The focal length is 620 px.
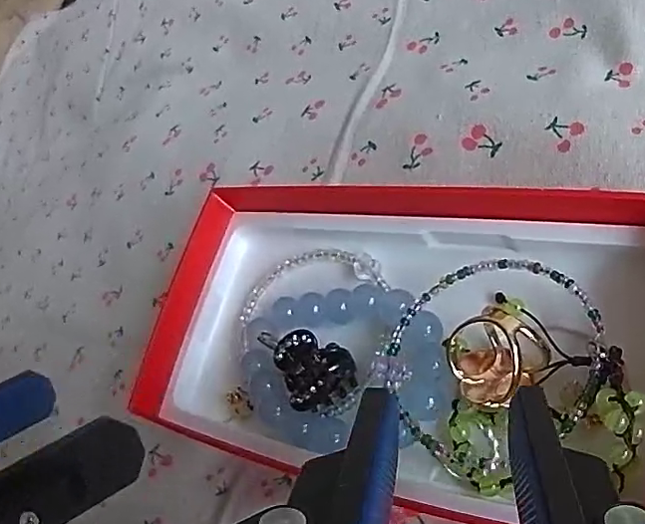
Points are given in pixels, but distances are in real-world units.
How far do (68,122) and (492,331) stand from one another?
0.492 meters

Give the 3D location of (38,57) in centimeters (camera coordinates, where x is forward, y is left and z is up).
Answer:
(63.0, 33.8, 22.7)

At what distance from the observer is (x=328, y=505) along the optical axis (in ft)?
0.277

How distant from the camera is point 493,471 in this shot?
0.151 m

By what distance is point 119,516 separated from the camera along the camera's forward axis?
0.254 m

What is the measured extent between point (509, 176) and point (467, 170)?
0.020 m

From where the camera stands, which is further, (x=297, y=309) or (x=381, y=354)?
(x=297, y=309)

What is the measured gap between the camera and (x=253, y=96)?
0.360 m

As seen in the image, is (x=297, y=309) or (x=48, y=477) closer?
(x=48, y=477)

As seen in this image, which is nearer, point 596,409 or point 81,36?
point 596,409

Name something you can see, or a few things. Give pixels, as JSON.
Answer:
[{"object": "green bead bracelet", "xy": [490, 436]}]

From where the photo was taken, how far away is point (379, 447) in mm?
97

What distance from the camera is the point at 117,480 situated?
14.5cm

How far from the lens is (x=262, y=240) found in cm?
23.9

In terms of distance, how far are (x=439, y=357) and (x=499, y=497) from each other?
0.145 ft

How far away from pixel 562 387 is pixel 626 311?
0.027 metres

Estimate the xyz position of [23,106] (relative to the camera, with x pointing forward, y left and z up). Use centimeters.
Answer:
(63.4, 35.2, 17.2)

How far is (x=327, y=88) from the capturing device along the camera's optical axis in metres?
0.324
